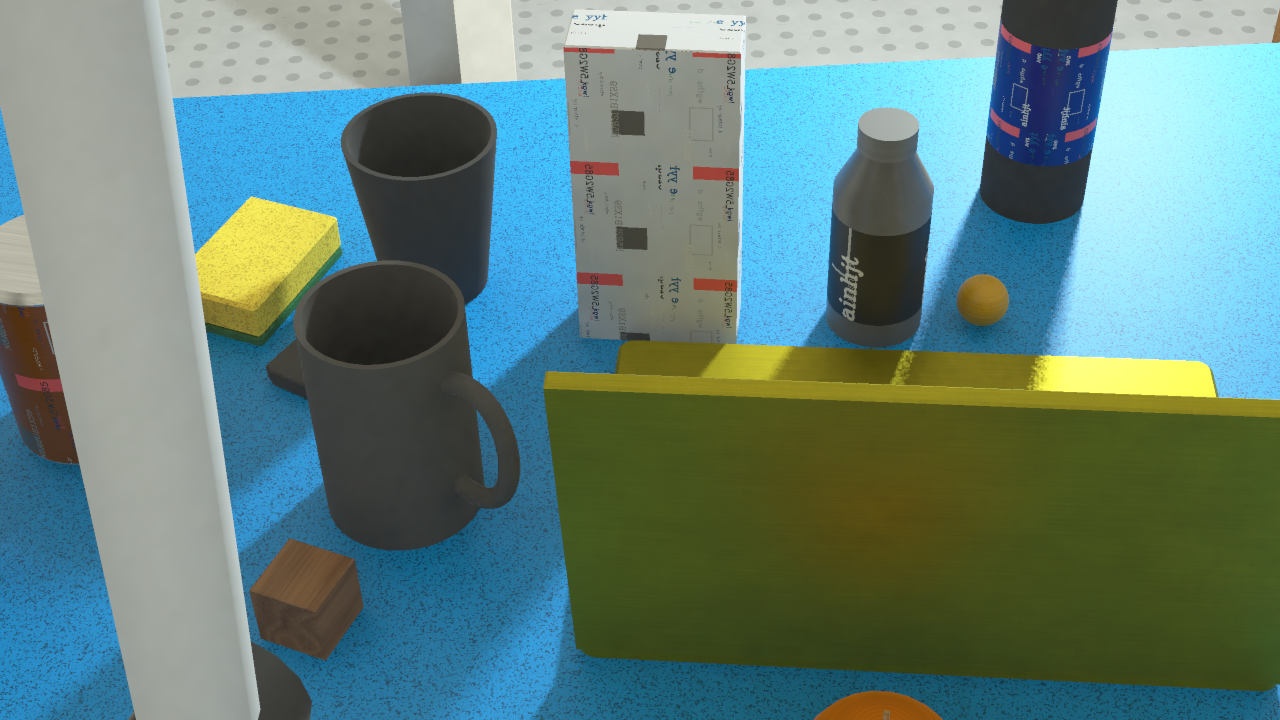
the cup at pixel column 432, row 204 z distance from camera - 36.7 in
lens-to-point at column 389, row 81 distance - 105.7 in
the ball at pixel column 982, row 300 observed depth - 37.5 in
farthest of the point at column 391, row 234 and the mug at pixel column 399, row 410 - the point at column 391, row 234
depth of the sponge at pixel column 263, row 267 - 38.5 in
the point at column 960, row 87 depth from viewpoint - 45.1 in
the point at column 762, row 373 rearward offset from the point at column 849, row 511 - 9.0 in
